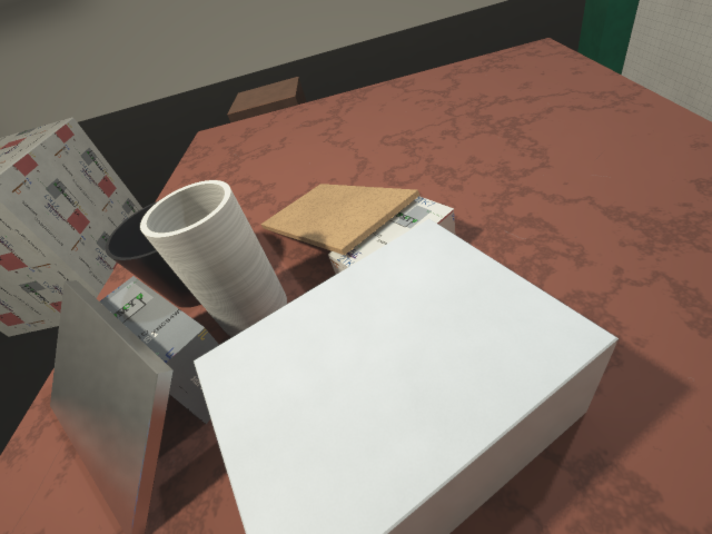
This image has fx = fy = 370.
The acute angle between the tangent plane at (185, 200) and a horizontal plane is 90 degrees.
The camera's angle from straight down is 48 degrees.
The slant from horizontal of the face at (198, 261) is 90 degrees.
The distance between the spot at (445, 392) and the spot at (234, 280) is 17.3 cm.
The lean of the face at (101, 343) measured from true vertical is 43 degrees.
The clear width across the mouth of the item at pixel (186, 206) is 5.6 cm.
